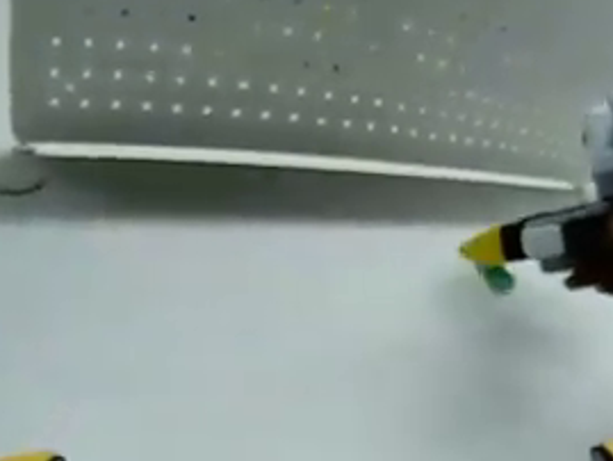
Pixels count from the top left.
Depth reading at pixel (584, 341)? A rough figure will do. ~36 cm
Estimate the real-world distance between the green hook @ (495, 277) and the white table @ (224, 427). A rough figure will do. ~25 cm
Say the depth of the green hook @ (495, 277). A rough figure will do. ~38 cm
